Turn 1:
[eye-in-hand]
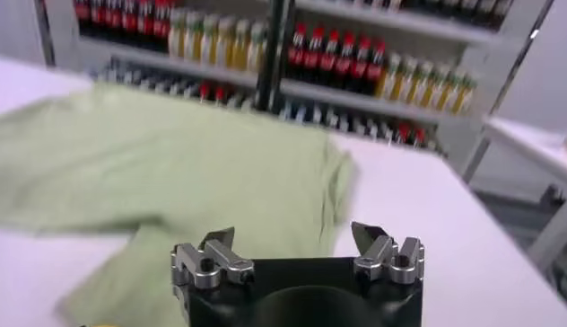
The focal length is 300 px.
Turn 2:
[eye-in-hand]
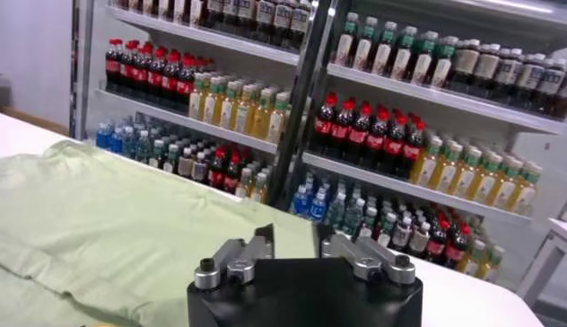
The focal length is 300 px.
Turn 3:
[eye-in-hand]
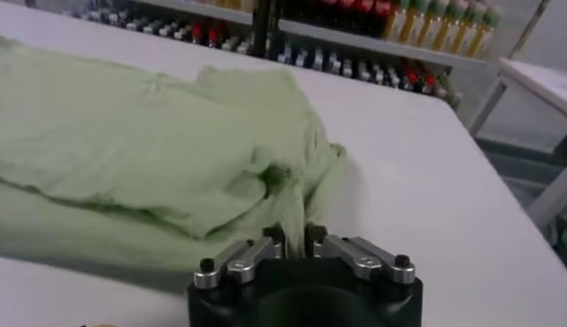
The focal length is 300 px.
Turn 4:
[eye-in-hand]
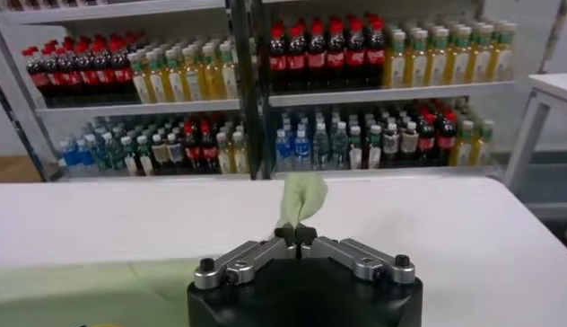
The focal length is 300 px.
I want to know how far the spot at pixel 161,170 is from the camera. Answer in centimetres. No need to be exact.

133 centimetres

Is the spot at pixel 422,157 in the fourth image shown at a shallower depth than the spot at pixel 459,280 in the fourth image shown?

no

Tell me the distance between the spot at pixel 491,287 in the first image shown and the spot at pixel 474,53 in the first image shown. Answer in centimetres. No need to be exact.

127 centimetres

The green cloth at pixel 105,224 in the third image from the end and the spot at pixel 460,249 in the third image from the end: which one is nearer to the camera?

the green cloth at pixel 105,224 in the third image from the end

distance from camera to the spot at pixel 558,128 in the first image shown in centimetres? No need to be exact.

194 centimetres

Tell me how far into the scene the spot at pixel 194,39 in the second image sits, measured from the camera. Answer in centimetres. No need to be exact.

150 centimetres

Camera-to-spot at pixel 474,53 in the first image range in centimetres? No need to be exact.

125 centimetres

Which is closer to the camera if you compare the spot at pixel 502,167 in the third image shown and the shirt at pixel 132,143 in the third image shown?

the shirt at pixel 132,143 in the third image shown

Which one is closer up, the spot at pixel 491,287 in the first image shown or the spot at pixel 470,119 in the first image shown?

the spot at pixel 491,287 in the first image shown

